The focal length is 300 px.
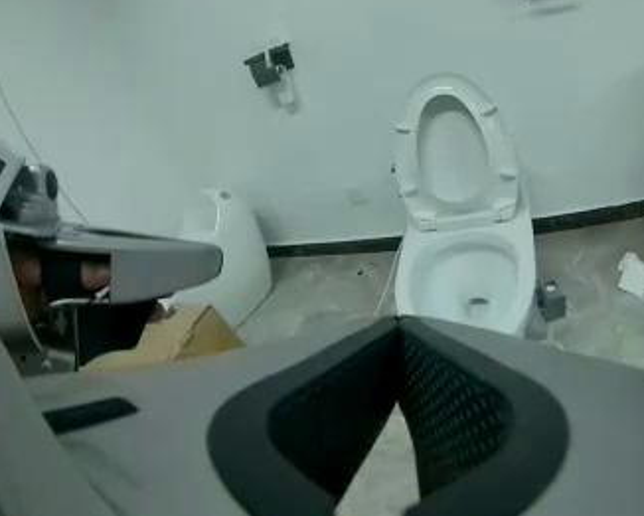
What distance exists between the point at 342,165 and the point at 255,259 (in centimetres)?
62.5

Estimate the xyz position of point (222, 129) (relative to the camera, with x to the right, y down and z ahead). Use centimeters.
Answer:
(-54.3, -62.9, 146.7)

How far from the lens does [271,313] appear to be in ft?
5.013

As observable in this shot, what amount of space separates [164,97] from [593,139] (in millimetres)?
2129

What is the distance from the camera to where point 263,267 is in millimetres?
1575

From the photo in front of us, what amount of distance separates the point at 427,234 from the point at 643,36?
1044 mm

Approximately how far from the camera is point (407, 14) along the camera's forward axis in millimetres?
764

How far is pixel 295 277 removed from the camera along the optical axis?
5.518ft

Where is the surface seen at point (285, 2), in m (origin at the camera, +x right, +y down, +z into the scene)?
(-0.206, -0.965, 0.912)

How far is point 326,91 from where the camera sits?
1095mm

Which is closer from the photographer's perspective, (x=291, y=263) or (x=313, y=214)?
(x=313, y=214)

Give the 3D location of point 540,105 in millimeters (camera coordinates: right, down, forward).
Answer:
(763, -505, 764)

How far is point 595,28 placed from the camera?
0.498m

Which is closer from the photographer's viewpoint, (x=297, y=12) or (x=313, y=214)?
(x=297, y=12)

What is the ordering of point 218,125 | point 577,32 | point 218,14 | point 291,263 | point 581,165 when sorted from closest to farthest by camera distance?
point 577,32 → point 581,165 → point 218,14 → point 218,125 → point 291,263

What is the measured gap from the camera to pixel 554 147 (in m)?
0.836

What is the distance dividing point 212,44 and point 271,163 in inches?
25.29

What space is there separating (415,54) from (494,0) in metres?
0.342

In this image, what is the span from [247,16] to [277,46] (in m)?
0.216

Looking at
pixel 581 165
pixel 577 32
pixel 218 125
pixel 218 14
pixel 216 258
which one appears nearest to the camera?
pixel 216 258

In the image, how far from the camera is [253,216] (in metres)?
1.543

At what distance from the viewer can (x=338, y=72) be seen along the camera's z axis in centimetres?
101.8

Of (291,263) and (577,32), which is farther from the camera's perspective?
(291,263)
